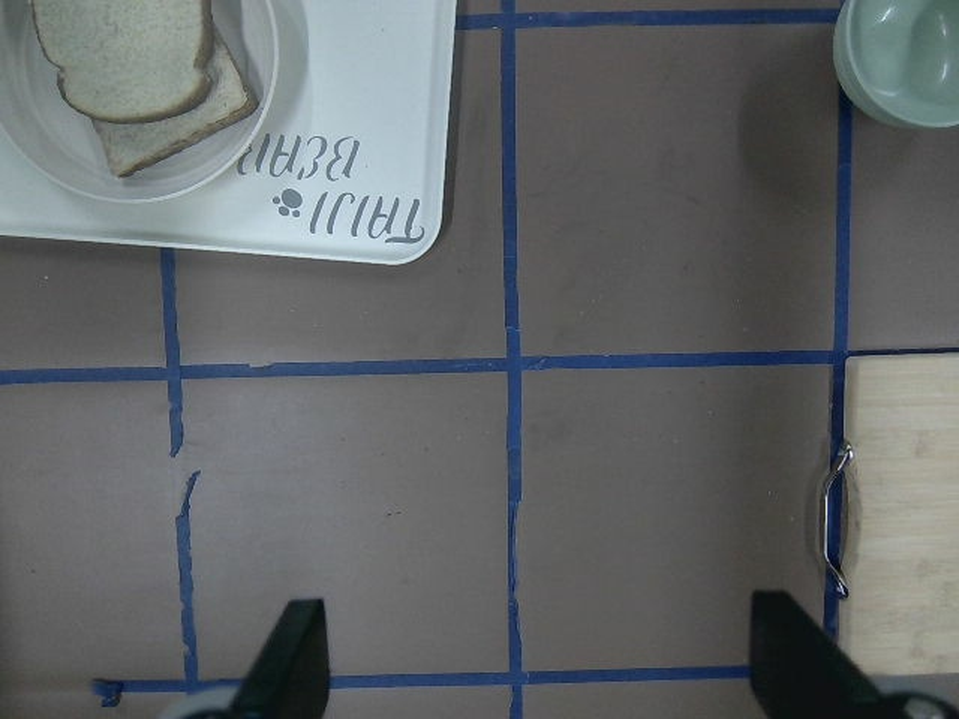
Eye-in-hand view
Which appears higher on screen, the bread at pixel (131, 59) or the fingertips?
The bread at pixel (131, 59).
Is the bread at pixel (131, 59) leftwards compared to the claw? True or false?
True.
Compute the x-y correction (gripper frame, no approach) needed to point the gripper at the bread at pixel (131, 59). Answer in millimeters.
left: 235, up: 215
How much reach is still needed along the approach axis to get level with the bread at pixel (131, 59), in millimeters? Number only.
303
